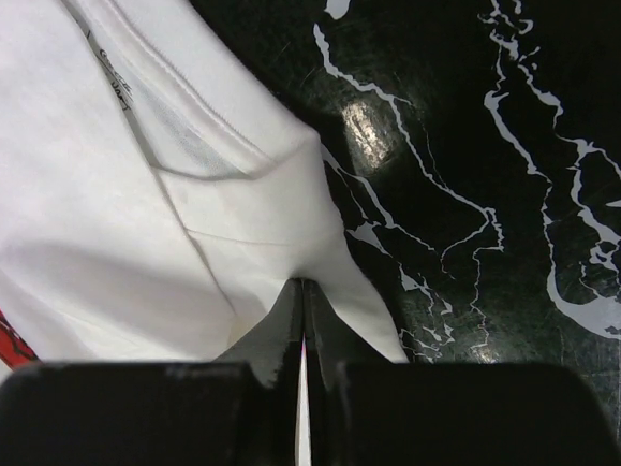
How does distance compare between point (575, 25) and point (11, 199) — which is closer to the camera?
point (575, 25)

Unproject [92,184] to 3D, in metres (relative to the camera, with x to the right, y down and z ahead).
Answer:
(-0.089, -0.020, 0.170)

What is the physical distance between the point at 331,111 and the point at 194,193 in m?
0.06

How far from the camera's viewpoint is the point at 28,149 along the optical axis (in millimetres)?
177

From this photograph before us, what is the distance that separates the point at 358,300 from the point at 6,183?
0.585 feet

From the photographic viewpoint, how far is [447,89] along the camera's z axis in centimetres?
9.7

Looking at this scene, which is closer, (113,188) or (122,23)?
(122,23)

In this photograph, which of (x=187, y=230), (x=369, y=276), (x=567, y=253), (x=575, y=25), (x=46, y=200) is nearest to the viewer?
(x=575, y=25)

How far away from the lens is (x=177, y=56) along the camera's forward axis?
0.12m

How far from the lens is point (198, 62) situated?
0.12 metres

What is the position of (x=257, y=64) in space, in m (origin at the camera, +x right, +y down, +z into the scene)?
(-0.014, -0.046, 0.114)

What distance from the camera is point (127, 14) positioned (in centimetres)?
12.1

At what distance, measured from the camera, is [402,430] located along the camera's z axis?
0.102ft

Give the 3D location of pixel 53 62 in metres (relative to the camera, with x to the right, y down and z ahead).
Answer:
(-0.088, -0.058, 0.141)

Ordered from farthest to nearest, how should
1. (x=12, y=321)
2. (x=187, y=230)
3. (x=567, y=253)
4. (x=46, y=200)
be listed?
(x=12, y=321)
(x=46, y=200)
(x=187, y=230)
(x=567, y=253)

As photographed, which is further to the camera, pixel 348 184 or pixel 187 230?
pixel 187 230

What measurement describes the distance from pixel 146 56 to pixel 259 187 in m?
0.05

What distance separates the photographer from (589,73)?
84 millimetres

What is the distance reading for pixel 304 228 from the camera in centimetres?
13.3

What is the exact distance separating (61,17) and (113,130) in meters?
0.04

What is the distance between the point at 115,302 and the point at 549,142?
0.20 m

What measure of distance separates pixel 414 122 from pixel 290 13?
41mm

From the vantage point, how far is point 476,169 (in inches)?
4.08
